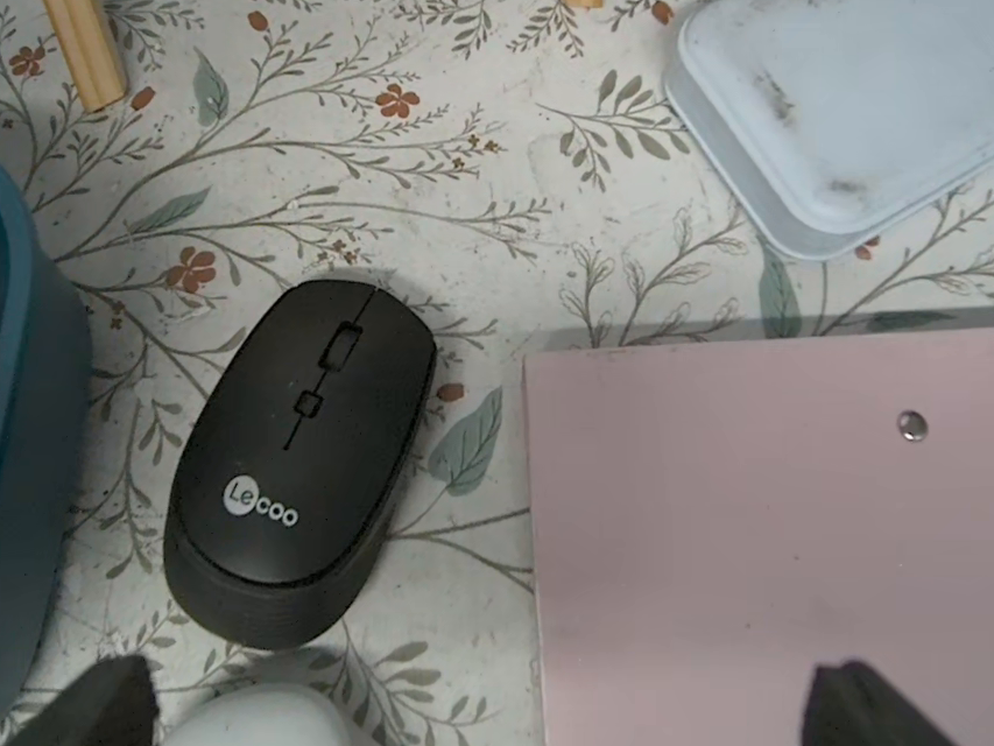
**What is the distance between the camera and the black mouse at (294,456)?**
210 mm

**The black mouse at (294,456) width?**
57 mm

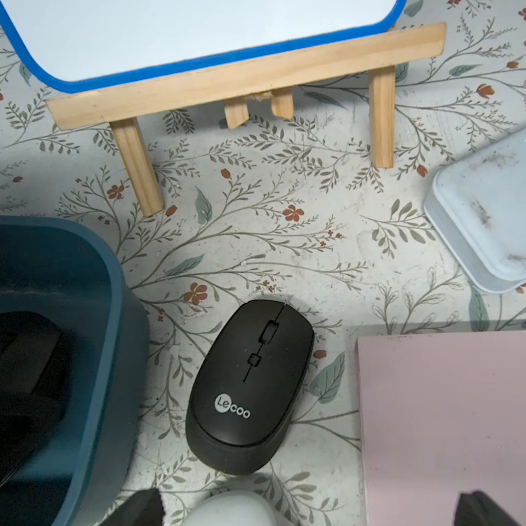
**What is the distance between the camera and the black mouse at (250,376)?**
198 mm

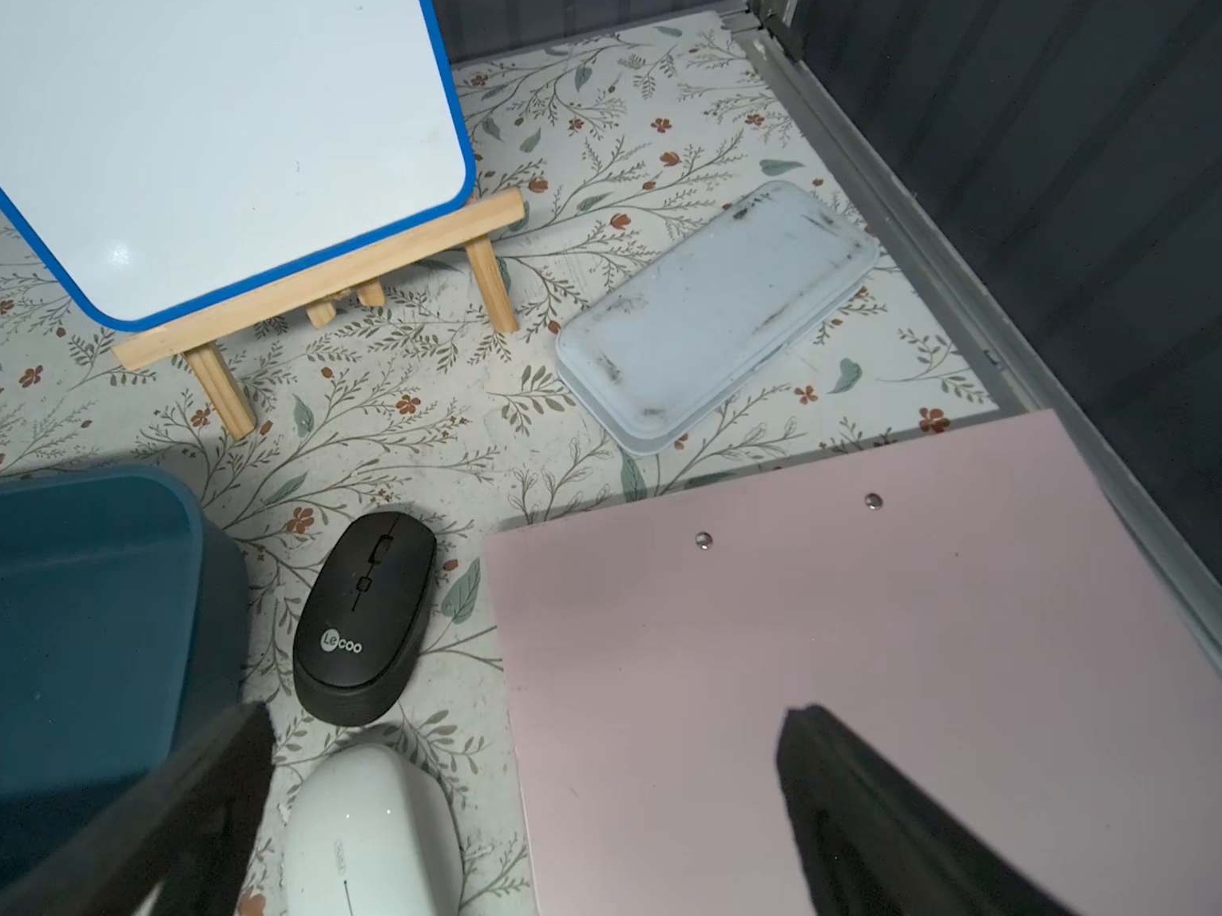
**What is the distance between the camera and the white mouse at (370,854)?**
215 mm

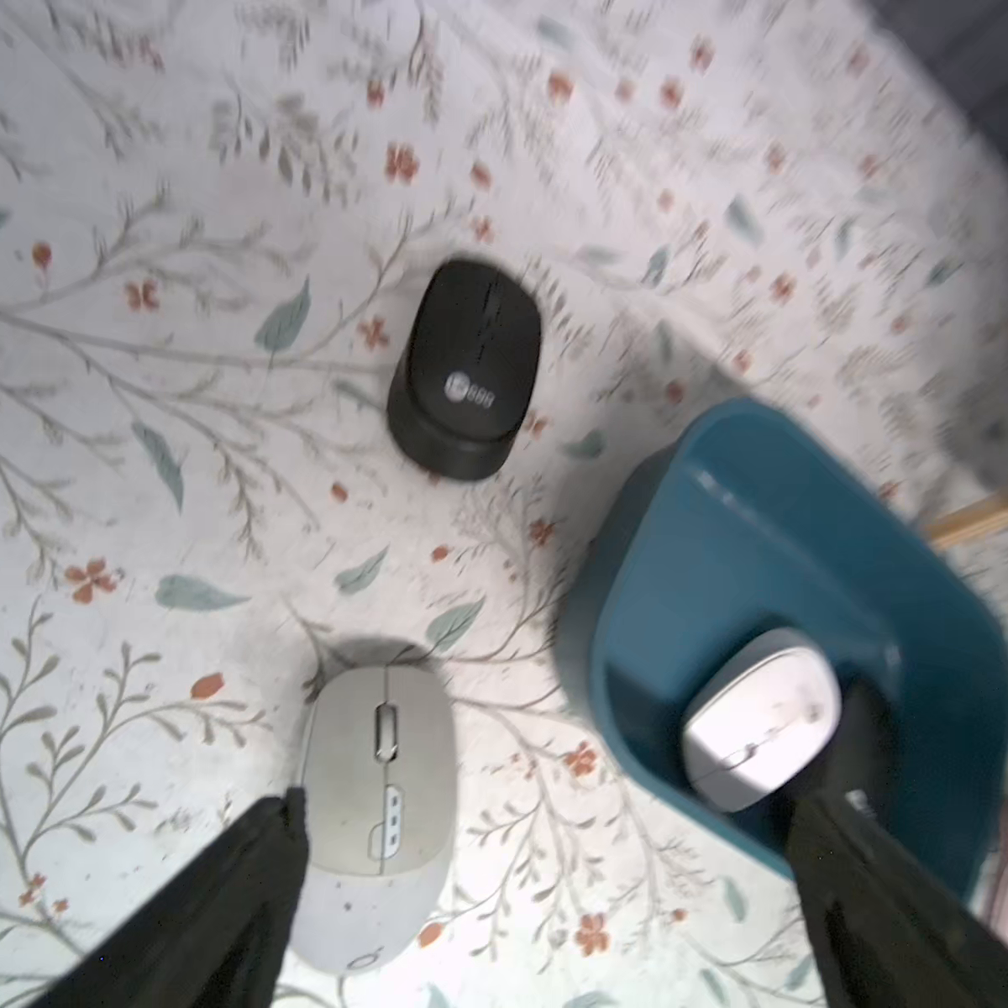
**What is the distance between the camera and the black mouse at (466,372)?**
236 mm

